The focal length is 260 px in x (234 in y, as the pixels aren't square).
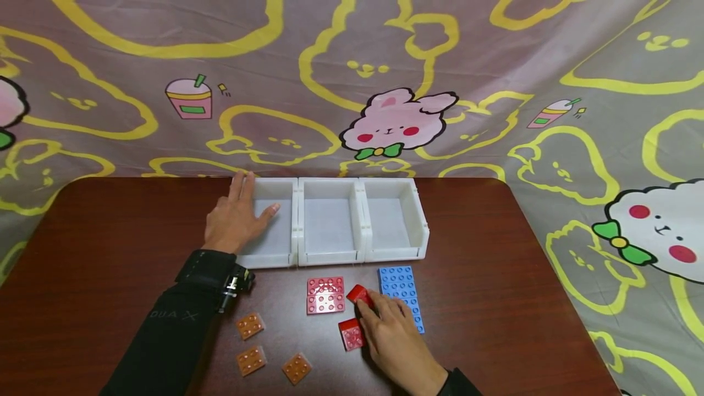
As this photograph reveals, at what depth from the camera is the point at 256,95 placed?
0.378 metres

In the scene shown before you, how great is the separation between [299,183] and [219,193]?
23.7 centimetres

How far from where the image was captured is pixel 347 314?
461 mm

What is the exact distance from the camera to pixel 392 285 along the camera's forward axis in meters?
0.485

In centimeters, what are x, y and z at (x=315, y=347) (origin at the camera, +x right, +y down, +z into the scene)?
(-6.8, 26.8, 42.6)

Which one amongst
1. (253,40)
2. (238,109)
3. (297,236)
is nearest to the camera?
(253,40)

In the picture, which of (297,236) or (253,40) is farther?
(297,236)

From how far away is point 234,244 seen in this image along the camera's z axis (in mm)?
386

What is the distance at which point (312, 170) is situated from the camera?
595 millimetres

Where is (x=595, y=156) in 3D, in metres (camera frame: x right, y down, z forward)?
(0.428, -0.083, 0.472)

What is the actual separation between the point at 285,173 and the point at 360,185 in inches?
7.24

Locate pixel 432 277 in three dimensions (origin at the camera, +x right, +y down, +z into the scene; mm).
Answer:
(152, 176, 526)

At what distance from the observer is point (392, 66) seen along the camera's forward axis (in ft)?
1.150

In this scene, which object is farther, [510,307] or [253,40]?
[510,307]

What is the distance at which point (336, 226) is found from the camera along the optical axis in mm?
557

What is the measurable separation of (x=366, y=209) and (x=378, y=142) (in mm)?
144

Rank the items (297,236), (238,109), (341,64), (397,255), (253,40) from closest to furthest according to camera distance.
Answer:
(253,40) → (341,64) → (238,109) → (297,236) → (397,255)

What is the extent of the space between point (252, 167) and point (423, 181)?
0.425 m

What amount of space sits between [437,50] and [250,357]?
543 mm

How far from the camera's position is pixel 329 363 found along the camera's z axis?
1.371 ft

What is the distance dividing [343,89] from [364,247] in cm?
29.1

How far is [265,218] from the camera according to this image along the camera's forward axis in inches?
18.13
